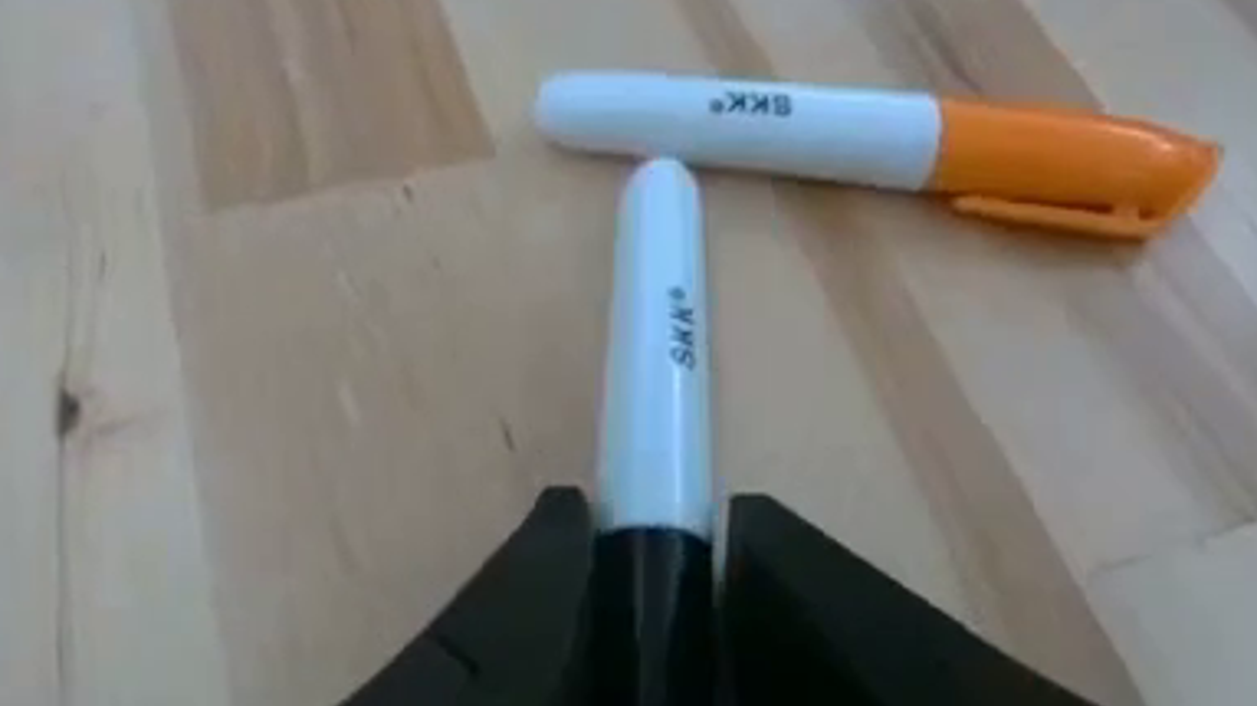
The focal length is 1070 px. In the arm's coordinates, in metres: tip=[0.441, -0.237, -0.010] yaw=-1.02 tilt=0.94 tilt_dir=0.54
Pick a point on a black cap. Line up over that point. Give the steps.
Black cap: pixel (651, 655)
Spot straight below the gripper: (666, 553)
Error right in the picture ~ -0.004 m
Error up in the picture ~ -0.015 m
Picture right, in the arm's axes = (cos(yaw), sin(yaw)) = (cos(-1.02), sin(-1.02)) = (0.523, -0.852)
Picture up, in the arm's axes = (-sin(yaw), cos(yaw)) = (0.852, 0.523)
Move = error right * picture right + error up * picture up = -0.004 * (0.523, -0.852) + (-0.015) * (0.852, 0.523) = (-0.015, -0.004) m
Target = tip + move = (0.441, -0.237) + (-0.015, -0.004) = (0.426, -0.241) m
Distance to move = sqrt((-0.015)**2 + (-0.004)**2) = 0.016 m
Already lined up (within 0.02 m)? 0.016 < 0.02, so yes
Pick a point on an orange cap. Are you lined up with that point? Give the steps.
Orange cap: pixel (1061, 155)
Spot straight below the gripper: (666, 553)
Error right in the picture ~ 0.047 m
Error up in the picture ~ 0.042 m
Picture right, in the arm's axes = (cos(yaw), sin(yaw)) = (cos(-1.02), sin(-1.02)) = (0.523, -0.852)
Picture up, in the arm's axes = (-sin(yaw), cos(yaw)) = (0.852, 0.523)
Move = error right * picture right + error up * picture up = 0.047 * (0.523, -0.852) + 0.042 * (0.852, 0.523) = (0.060, -0.018) m
Target = tip + move = (0.441, -0.237) + (0.060, -0.018) = (0.501, -0.255) m
Distance to move = sqrt(0.060**2 + (-0.018)**2) = 0.063 m
Lined up (within 0.02 m)? 0.063 >= 0.02, so no
